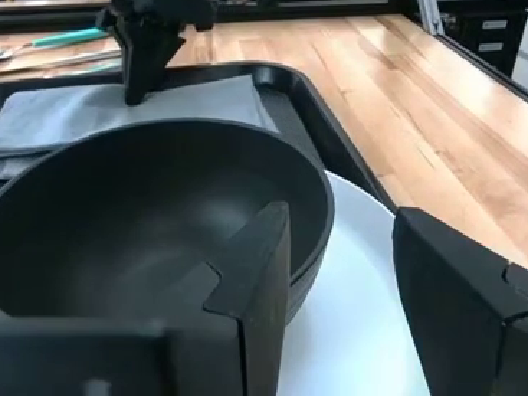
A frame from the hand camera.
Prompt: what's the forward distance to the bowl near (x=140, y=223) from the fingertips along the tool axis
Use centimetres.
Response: 14.6 centimetres.

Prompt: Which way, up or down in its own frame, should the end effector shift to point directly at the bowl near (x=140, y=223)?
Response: Down.

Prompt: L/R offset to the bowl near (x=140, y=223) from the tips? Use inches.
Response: 4.2 inches to the left.

